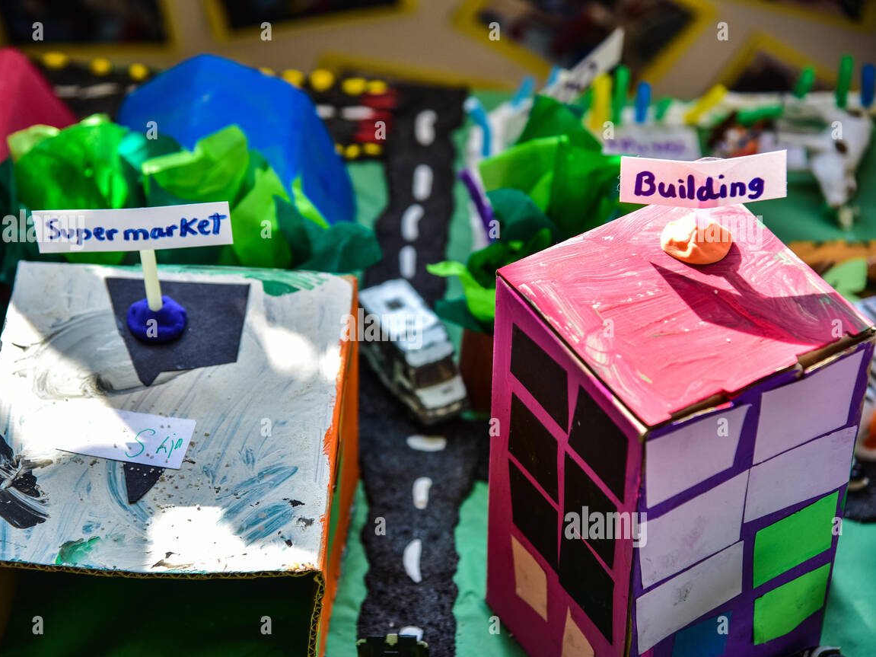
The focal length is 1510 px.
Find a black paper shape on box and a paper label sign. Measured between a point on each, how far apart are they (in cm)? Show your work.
Black paper shape on box: pixel (199, 326), depth ≈ 75.6 cm
Paper label sign: pixel (132, 228), depth ≈ 72.3 cm
Offset across the image ≈ 5.4 cm
Depth offset = 75.6 - 72.3 = 3.3 cm
Straight-line distance = √(offset across the image² + depth offset²) = √(5.4² + 3.3²) = 6.3 cm
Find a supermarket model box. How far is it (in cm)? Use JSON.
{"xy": [159, 470], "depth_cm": 70.0}
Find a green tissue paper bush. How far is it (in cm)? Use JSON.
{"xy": [114, 182], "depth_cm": 83.4}
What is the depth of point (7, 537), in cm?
67.2
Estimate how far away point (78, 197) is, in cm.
82.9
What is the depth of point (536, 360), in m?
0.686
